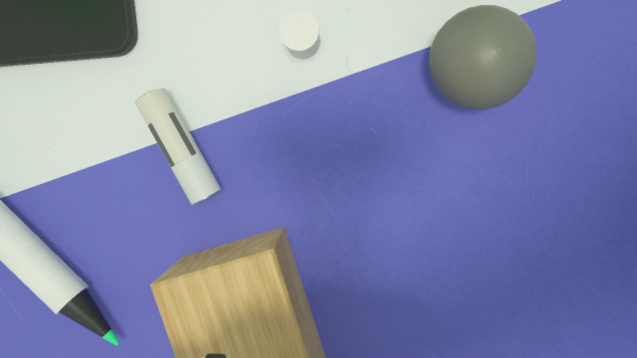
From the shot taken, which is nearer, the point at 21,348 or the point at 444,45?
the point at 444,45

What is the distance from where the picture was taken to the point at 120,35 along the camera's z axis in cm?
20.3

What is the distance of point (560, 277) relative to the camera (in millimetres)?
217

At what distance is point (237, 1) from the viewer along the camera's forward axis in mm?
208

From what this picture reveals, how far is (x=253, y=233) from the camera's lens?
0.219 meters

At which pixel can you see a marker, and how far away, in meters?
(49,275), 0.208 meters

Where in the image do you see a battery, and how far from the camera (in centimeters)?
(177, 144), 20.1 centimeters

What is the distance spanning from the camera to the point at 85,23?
0.203 metres

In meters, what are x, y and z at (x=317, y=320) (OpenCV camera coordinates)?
(-0.001, 0.066, 0.223)

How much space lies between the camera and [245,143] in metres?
0.214

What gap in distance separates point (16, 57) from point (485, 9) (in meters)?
0.193

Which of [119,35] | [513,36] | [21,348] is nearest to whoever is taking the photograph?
[513,36]

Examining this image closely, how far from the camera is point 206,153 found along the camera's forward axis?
21.5 centimetres

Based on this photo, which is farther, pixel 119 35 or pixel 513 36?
pixel 119 35

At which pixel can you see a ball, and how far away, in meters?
(483,57), 0.169 meters

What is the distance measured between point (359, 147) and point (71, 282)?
0.141 meters

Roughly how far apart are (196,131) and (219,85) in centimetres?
2.3

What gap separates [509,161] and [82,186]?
0.631ft

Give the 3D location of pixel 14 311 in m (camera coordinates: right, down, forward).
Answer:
(-0.143, 0.063, 0.226)

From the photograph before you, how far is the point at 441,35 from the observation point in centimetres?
18.1
